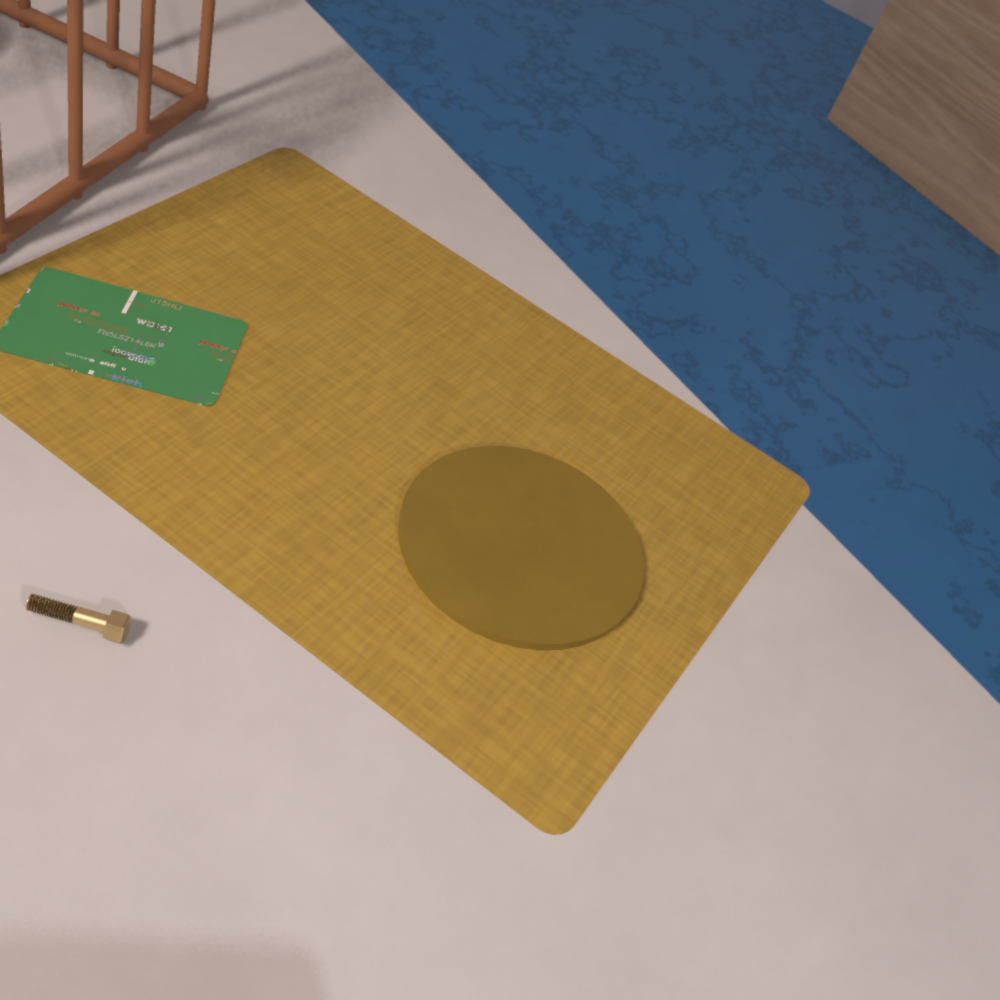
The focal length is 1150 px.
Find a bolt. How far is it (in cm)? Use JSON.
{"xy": [83, 617], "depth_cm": 36.2}
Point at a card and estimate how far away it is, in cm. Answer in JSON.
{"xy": [123, 336], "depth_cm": 45.6}
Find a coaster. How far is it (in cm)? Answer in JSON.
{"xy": [520, 548], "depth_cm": 43.4}
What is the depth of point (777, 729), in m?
0.41
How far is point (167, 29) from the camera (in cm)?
62.0
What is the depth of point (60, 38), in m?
0.58
